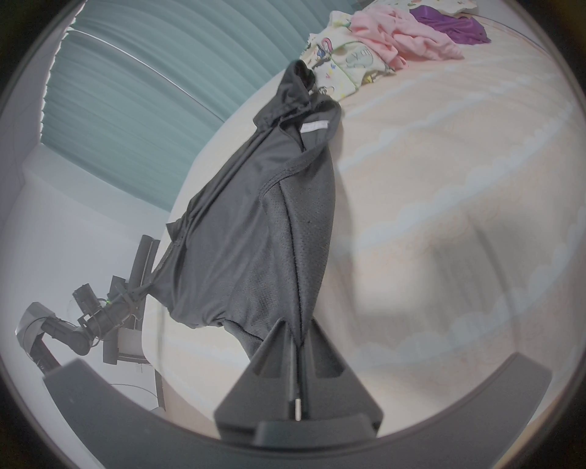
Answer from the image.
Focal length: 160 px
Question: From where this photo was taken, how far away is the spot at pixel (x=352, y=252)?
Answer: Around 0.106 m.

Question: I want to know how far the spot at pixel (x=171, y=171) is from the camera.
Answer: Around 1.549 m.

Question: Estimate the camera's range to the spot at pixel (x=381, y=359).
Answer: Around 0.070 m.

Question: Estimate, in the real 3D scene, the distance from the spot at pixel (x=381, y=359) to the spot at pixel (x=372, y=329).
Answer: Around 0.019 m.

Question: What's the distance from my viewpoint to the spot at pixel (x=219, y=216)?
Answer: Around 0.249 m.

Question: Is it the case that the spot at pixel (x=372, y=329) lies farther from the camera than the spot at pixel (x=248, y=319)?
Answer: No.

